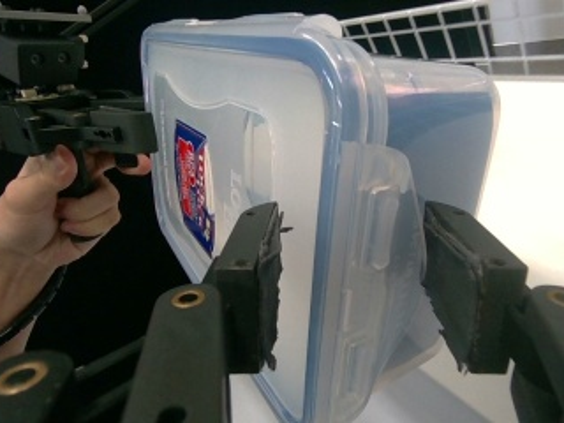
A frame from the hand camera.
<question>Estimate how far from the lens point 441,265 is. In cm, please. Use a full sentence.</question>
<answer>From where the picture was taken, point 441,265 is about 8.5cm away.</answer>
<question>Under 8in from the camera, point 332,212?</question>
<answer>yes</answer>
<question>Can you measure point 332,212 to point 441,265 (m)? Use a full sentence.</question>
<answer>The segment joining point 332,212 and point 441,265 has a length of 0.029m.</answer>
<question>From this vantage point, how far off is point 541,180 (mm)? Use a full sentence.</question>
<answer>Point 541,180 is at a depth of 392mm.</answer>
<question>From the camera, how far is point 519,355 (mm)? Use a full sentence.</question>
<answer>Point 519,355 lies at roughly 64mm from the camera.</answer>
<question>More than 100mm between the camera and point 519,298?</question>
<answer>no</answer>
